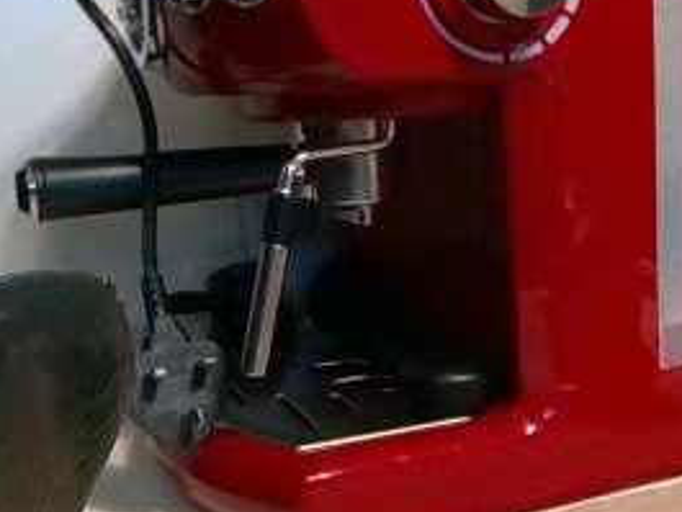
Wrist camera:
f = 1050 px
1. In this picture, how far from the camera is point (652, 482)?
47 centimeters
2. how far away is point (212, 376) from the camera in this shot
44 centimeters
3. i need the depth for point (83, 163)
46 centimeters
4. How far away does point (536, 382) sit from the point where this was shot?
44 centimeters
5. Give me the depth of point (516, 258).
43 centimeters
